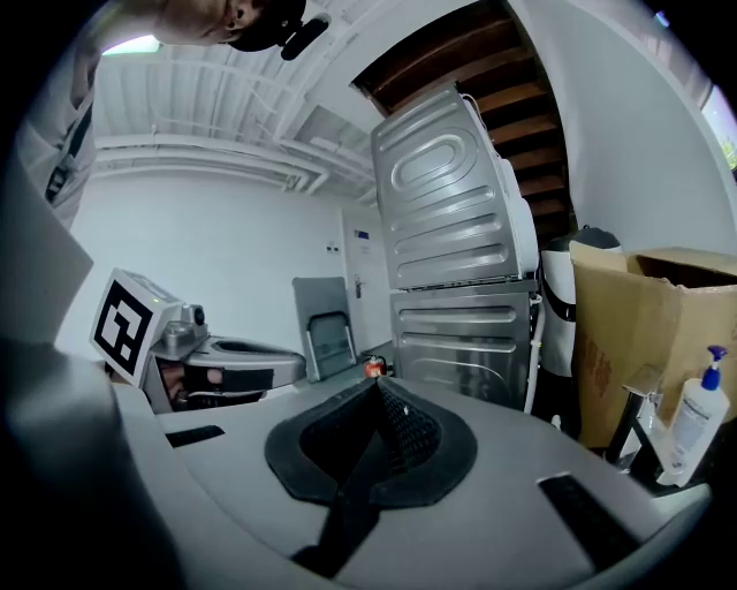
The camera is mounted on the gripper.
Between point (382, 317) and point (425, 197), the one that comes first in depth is point (425, 197).
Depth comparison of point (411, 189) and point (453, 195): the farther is point (411, 189).
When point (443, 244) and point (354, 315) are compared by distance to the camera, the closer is point (443, 244).
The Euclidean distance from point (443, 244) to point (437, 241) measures three centimetres.
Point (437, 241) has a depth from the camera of fifty-five centimetres.
